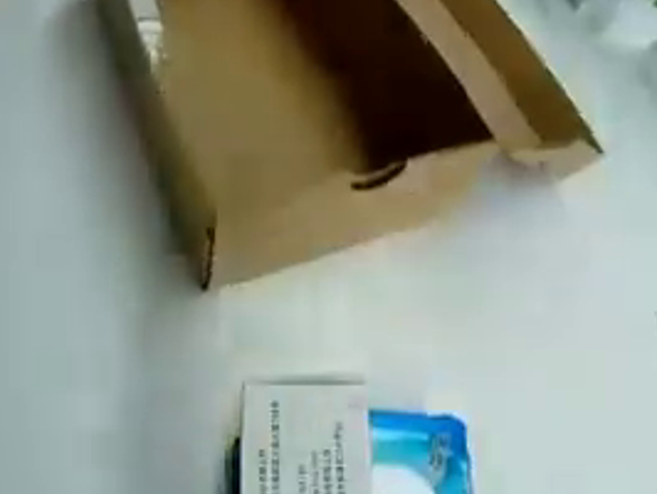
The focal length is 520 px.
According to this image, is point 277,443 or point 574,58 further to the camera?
point 574,58

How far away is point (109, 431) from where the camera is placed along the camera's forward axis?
0.231 meters

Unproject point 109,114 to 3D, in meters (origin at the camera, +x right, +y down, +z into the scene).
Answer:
(-0.140, -0.091, 0.313)

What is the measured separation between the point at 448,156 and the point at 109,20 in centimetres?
25.7

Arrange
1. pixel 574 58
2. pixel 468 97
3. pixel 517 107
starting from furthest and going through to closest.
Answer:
pixel 574 58
pixel 517 107
pixel 468 97

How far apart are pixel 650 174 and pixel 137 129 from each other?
1.488 feet

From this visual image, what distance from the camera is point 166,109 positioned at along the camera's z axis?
0.232 meters

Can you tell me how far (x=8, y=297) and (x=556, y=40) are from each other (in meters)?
0.548

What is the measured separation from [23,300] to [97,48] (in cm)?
19.7

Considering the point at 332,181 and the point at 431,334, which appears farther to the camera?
the point at 431,334

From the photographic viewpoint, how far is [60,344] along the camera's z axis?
243 millimetres

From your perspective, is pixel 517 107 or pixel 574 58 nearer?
pixel 517 107

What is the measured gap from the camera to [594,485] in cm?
28.4

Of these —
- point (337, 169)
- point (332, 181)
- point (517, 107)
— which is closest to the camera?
point (332, 181)

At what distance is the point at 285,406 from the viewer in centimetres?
10.3

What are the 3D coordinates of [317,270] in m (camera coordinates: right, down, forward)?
(-0.006, 0.013, 0.299)

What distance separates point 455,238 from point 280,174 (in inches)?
4.71

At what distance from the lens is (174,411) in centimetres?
24.4

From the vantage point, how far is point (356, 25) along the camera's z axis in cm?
34.0

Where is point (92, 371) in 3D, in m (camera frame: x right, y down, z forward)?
(-0.121, 0.060, 0.242)

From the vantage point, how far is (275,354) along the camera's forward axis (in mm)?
271

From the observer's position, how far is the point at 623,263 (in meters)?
0.375

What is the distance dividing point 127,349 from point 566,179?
0.349 metres
